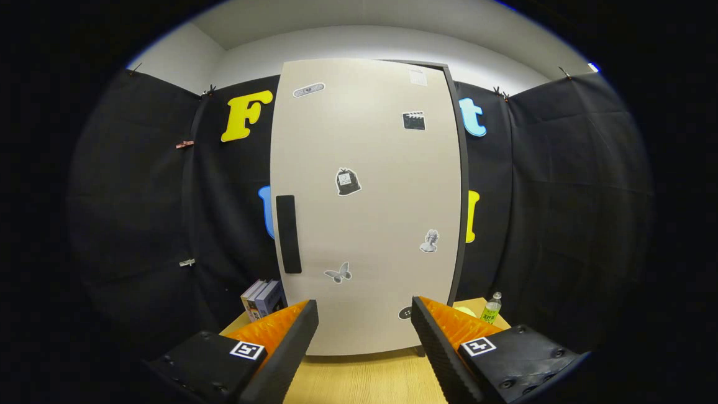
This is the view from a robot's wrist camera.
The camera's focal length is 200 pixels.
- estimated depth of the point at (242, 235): 782 mm
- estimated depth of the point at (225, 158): 759 mm
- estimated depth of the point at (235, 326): 545 mm
